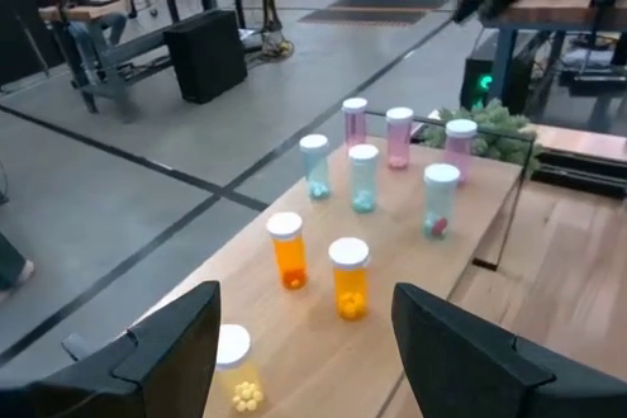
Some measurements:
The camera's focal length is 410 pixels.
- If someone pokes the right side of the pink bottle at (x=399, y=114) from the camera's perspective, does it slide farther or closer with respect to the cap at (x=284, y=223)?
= closer
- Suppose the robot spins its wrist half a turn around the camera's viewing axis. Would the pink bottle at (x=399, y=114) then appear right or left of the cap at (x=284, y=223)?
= left
